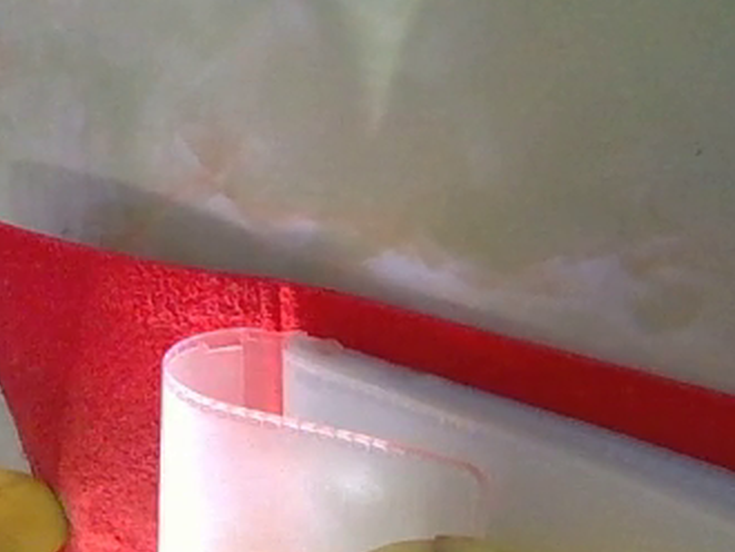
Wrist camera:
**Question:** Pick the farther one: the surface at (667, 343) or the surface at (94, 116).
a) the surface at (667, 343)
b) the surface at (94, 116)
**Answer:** b

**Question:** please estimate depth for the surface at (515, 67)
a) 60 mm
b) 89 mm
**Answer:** b

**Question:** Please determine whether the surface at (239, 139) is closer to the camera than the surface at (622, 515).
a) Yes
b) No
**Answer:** b

